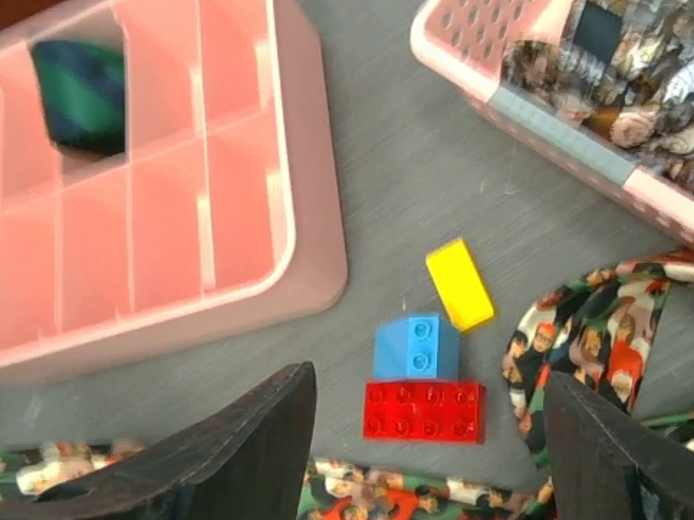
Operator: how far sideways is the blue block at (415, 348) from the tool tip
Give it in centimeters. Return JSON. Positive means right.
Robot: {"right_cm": -0.8}
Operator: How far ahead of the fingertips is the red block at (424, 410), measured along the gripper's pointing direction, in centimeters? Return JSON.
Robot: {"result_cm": 8.8}
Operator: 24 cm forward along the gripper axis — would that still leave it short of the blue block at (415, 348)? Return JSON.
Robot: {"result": false}
